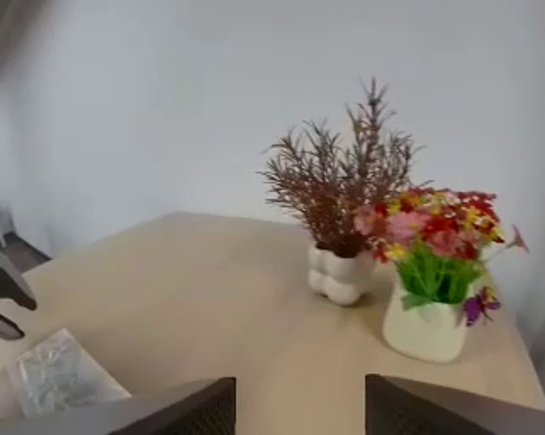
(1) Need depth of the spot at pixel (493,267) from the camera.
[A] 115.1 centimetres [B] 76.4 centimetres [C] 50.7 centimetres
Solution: [C] 50.7 centimetres
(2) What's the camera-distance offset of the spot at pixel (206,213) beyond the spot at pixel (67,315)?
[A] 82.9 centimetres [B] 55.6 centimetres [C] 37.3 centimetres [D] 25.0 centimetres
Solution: [B] 55.6 centimetres
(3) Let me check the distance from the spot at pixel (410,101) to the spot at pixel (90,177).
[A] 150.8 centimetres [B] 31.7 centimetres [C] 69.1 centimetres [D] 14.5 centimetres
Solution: [A] 150.8 centimetres
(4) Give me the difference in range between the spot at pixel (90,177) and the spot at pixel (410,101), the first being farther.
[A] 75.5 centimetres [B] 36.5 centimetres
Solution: [A] 75.5 centimetres
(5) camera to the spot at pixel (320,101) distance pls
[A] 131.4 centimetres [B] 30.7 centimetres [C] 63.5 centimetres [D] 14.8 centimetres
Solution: [C] 63.5 centimetres
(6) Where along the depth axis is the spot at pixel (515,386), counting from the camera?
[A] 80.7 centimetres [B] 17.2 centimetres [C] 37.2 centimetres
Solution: [B] 17.2 centimetres
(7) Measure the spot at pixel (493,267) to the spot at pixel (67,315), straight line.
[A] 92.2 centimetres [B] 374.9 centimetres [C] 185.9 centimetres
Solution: [A] 92.2 centimetres
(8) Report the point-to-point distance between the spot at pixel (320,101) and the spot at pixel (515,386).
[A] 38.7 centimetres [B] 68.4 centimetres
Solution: [B] 68.4 centimetres
